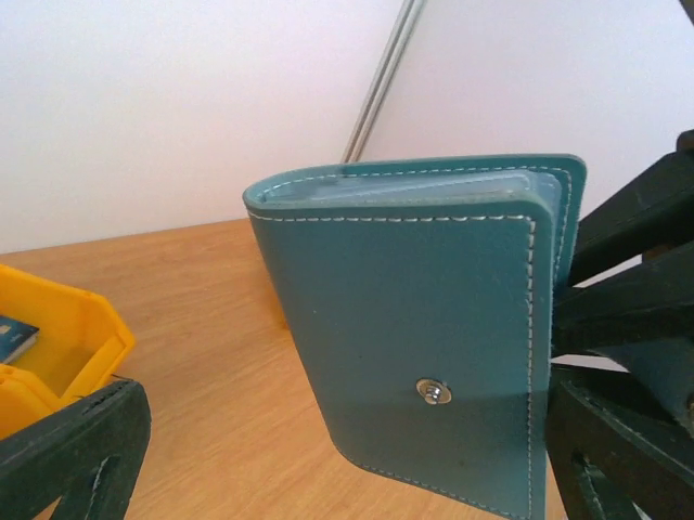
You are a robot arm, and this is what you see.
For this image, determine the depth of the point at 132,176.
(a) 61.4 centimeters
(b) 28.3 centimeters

a

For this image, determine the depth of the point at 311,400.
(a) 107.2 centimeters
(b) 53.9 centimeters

b

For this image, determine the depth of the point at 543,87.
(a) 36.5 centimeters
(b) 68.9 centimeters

b

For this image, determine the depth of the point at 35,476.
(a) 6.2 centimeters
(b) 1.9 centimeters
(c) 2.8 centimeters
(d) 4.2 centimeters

a

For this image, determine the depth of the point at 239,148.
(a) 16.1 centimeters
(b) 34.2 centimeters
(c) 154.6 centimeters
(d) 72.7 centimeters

d

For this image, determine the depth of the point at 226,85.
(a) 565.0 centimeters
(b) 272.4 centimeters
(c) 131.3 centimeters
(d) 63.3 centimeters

d

